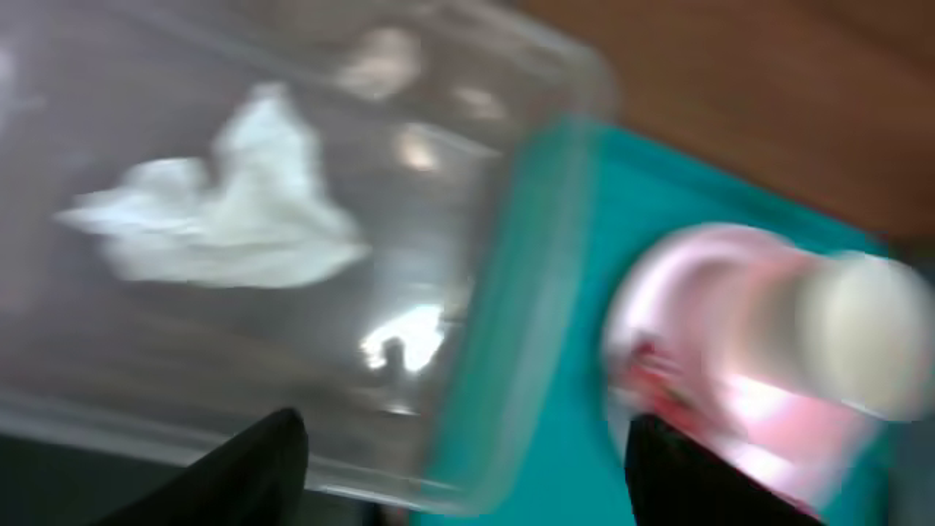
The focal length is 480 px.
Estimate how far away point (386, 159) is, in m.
0.266
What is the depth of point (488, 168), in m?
0.278
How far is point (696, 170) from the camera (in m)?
0.314
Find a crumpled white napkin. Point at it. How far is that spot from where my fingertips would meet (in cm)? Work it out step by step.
Where the fingertips would meet: at (464, 432), depth ≈ 9.5 cm
Crumpled white napkin: at (221, 225), depth ≈ 20.7 cm
Forward = object depth − fingertip depth = 20.7 − 9.5 = 11.2 cm
Right of the fingertips ≈ -10.8 cm
Down from the fingertips ≈ -5.1 cm
Distance = √(forward² + right² + down²) = √(11.2² + (-10.8)² + (-5.1)²) = 16.4 cm
